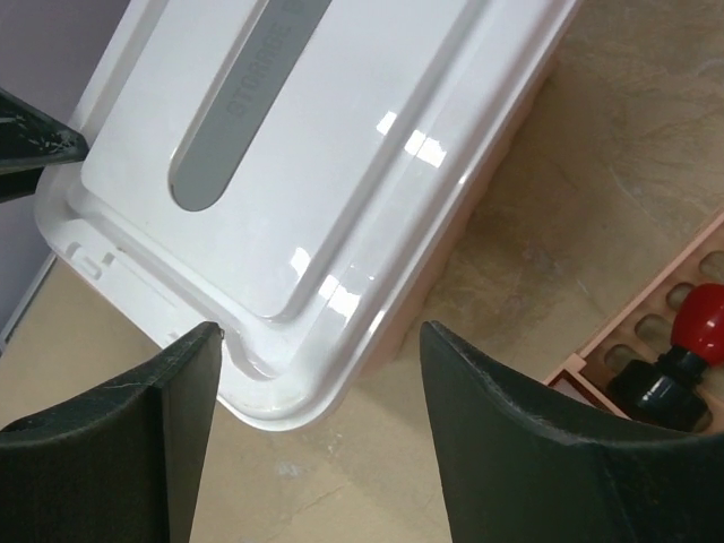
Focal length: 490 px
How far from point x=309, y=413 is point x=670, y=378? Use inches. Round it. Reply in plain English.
Measured in 3D, the distance from point x=670, y=378 to point x=309, y=413 is 7 in.
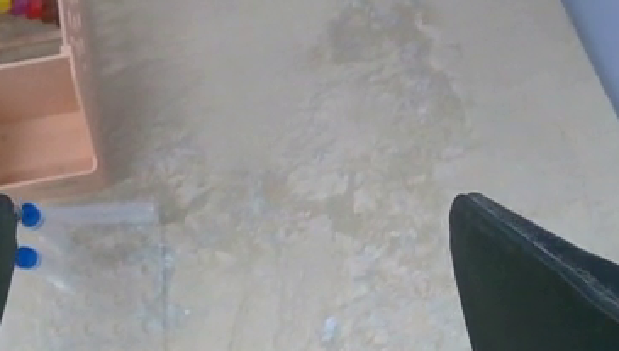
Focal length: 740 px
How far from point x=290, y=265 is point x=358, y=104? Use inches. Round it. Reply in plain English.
Measured in 3D, the distance from point x=358, y=104 to point x=290, y=265 is 5 in.
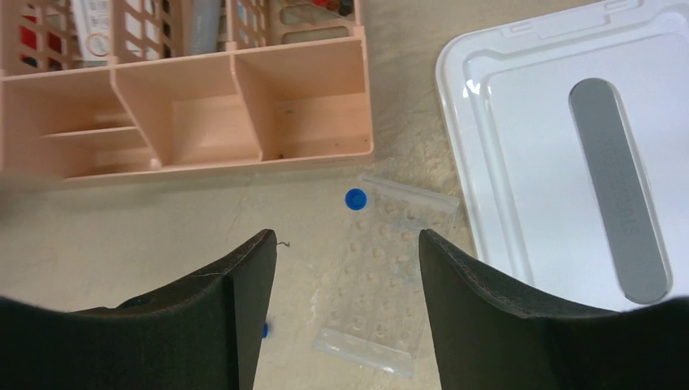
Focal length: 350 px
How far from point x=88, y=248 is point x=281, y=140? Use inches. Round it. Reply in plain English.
Measured in 3D, the distance from point x=281, y=140 to point x=88, y=248 is 8 in.
